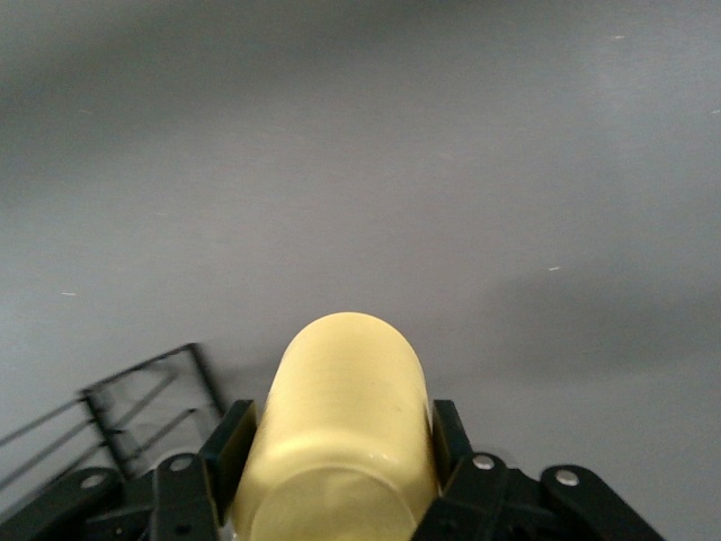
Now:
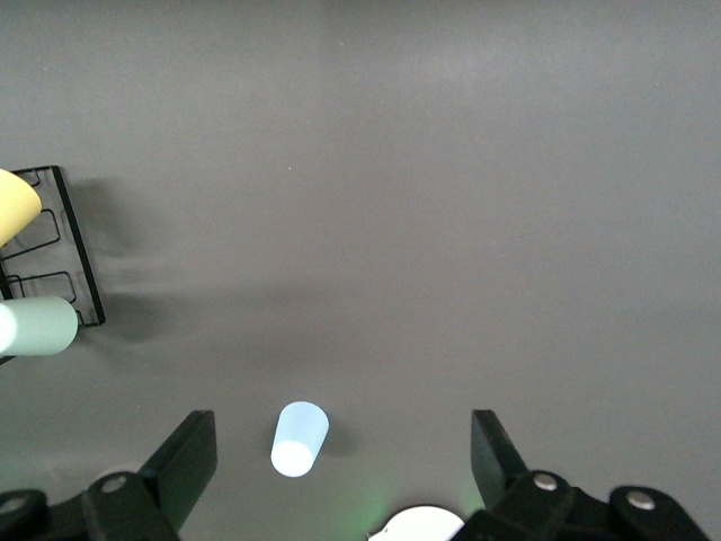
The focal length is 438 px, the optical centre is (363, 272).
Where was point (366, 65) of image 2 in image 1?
[669, 60]
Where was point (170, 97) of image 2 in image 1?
[335, 204]
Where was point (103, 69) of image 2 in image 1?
[230, 190]
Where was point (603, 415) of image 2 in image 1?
out of view
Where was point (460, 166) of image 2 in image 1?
out of view
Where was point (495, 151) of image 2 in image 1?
out of view
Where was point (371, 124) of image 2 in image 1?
[694, 158]
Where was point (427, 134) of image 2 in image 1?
out of view
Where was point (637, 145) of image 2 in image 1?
out of view
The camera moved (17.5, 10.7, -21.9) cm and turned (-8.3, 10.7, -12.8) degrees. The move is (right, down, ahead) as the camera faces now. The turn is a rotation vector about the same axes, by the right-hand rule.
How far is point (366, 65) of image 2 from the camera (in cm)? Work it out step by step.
Match in image 1: (669, 60)
Lens distortion: small
Corrected for the turn = (669, 60) rotated by (8.3, -10.7, 12.8) degrees = (619, 70)
Disparity in x = 619 - 366 = 253 px
Pixels from centre = 619 - 363 = 256 px
Depth = (focal length × move right - pixels from centre × move ahead) / disparity = (438 × 17.5 - 256 × (-21.9)) / 253 = (7665 - (-5606.4)) / 253 = 13271.4 / 253 = 52.5 cm
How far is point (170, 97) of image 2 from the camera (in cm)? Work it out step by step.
Match in image 1: (335, 204)
Lens distortion: small
Corrected for the turn = (335, 204) rotated by (8.3, -10.7, 12.8) degrees = (273, 120)
Disparity in x = 273 - 170 = 103 px
Pixels from centre = 273 - 363 = -90 px
Depth = (focal length × move right - pixels from centre × move ahead) / disparity = (438 × 17.5 - (-90) × (-21.9)) / 103 = (7665 - 1971) / 103 = 5694 / 103 = 55.3 cm
